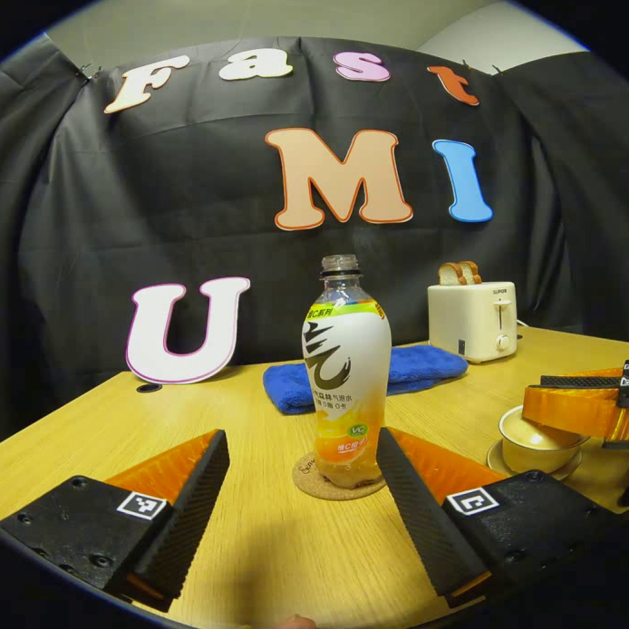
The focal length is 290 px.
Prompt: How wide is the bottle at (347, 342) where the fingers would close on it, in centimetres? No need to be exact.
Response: around 5 cm

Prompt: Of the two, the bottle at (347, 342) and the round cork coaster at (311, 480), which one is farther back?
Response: the round cork coaster

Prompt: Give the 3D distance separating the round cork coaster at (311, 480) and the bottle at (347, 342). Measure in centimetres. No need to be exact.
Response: around 15 cm

